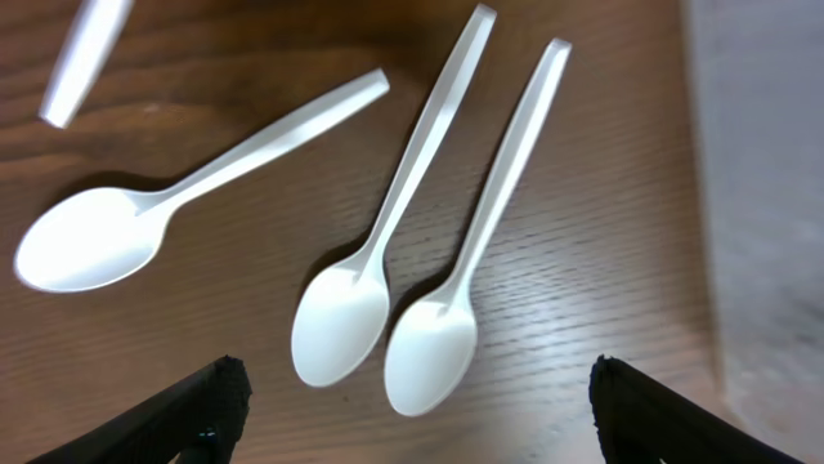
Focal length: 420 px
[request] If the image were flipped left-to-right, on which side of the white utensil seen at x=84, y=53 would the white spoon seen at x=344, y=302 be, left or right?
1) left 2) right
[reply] 1) left
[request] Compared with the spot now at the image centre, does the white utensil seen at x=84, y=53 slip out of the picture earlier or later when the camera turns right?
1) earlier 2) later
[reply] 1) earlier
